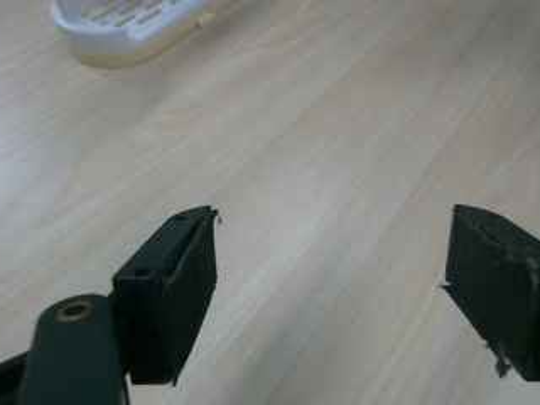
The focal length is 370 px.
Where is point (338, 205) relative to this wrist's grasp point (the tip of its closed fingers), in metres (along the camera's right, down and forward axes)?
(0.015, -0.006, 0.075)

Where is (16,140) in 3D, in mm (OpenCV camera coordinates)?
(-139, -34, 215)

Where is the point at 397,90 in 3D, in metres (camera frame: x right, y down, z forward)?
(0.085, -0.075, 0.238)

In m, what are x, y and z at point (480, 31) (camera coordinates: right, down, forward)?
(0.169, -0.138, 0.278)

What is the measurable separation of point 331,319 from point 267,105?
13.7 centimetres

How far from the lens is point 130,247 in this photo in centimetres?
17.6

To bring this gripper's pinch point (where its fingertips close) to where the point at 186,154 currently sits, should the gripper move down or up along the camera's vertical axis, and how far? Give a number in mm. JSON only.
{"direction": "up", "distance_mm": 34}

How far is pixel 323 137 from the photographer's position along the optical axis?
21.4cm

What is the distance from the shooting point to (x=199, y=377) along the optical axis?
14.3cm

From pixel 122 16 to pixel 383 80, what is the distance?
0.612 feet

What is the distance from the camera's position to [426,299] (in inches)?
6.23

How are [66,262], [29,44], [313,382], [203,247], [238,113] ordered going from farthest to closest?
[29,44], [238,113], [66,262], [313,382], [203,247]

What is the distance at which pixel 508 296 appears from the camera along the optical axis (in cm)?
7.1

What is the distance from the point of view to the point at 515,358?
6.9 cm

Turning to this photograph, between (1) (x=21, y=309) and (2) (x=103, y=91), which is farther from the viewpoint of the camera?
(2) (x=103, y=91)

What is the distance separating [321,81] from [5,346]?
0.21 m

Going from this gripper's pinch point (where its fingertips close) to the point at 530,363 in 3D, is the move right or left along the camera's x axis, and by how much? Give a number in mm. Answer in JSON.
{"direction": "right", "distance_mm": 31}

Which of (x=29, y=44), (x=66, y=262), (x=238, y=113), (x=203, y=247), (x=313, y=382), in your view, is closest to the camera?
(x=203, y=247)

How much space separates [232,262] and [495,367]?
12.0 cm

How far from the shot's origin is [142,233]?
0.18 meters

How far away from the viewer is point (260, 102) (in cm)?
23.2

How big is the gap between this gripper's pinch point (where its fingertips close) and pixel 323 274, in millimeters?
60

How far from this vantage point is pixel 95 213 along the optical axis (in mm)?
187

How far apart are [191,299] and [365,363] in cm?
9.7

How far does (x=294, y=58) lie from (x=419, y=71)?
0.09m

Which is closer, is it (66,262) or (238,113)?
(66,262)

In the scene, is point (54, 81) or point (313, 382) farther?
point (54, 81)
